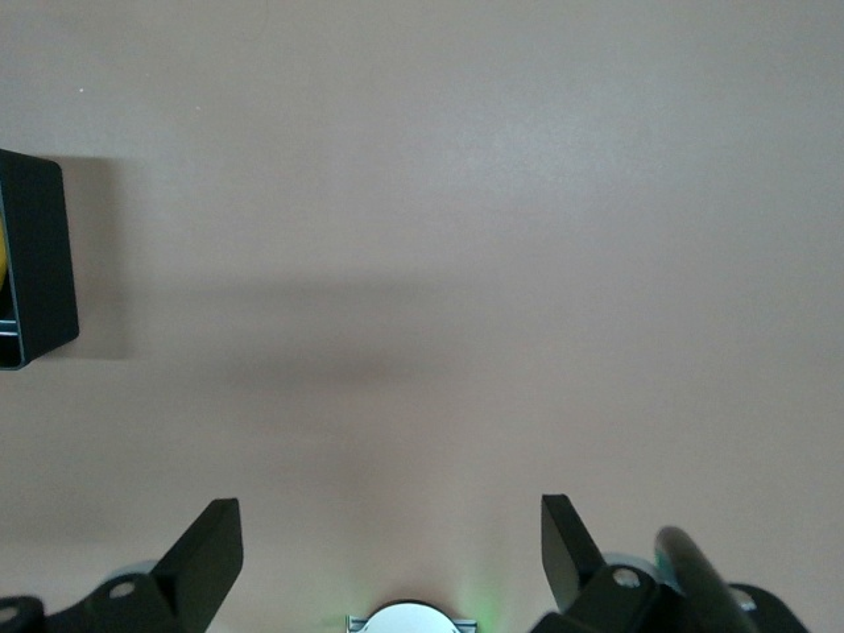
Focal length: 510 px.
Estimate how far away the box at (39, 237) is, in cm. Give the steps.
Physical size ≈ 22.2 cm
Edges: (39, 158), (39, 356)
Size in the image = 356 - 158 = 198 px
Distance = focal length * physical size / size in the image = 510 * 22.2 / 198 = 57.2 cm
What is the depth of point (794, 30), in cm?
54.6
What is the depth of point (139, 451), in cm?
68.8
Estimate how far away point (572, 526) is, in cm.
12.8
